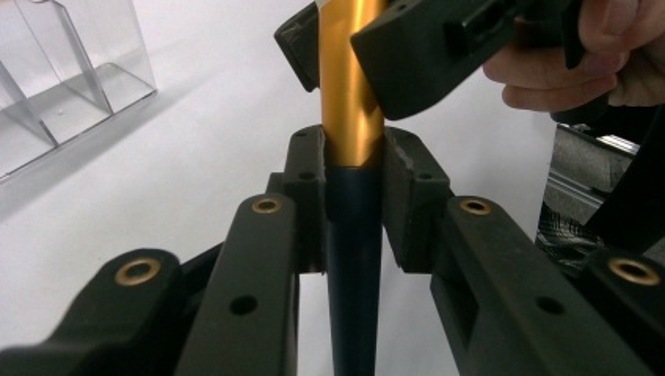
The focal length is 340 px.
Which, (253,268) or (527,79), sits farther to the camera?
(527,79)

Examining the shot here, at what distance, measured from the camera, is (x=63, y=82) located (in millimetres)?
207

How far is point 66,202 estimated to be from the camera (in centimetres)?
20.4

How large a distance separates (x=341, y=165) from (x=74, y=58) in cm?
21.0

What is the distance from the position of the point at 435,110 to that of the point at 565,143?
1395 millimetres

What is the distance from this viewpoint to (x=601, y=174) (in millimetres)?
1312

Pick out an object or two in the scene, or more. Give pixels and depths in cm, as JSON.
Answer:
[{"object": "handle", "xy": [350, 227], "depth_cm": 9.2}]

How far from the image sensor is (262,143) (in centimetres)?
25.8

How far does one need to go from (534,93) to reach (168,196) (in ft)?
0.723

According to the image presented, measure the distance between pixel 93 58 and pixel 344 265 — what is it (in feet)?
0.730

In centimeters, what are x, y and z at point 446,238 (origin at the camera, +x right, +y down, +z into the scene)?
(2.4, 1.1, 7.2)

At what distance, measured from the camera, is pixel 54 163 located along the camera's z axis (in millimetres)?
219

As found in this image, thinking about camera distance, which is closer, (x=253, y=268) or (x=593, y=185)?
(x=253, y=268)

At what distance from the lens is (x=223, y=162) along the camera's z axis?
0.792 ft

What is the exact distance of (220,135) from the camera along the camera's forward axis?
0.257m

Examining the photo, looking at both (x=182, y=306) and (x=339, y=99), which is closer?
(x=182, y=306)

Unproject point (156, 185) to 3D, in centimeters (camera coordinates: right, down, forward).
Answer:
(-11.5, -0.2, 22.1)

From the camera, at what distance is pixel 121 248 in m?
0.193
